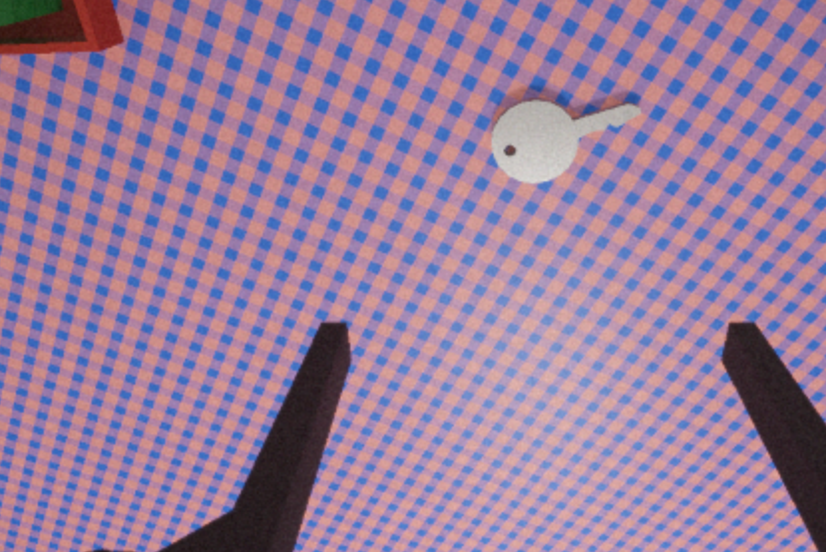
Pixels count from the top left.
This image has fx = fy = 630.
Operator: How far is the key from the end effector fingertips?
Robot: around 86mm
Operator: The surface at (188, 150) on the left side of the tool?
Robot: yes
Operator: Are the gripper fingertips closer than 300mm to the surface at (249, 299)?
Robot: yes
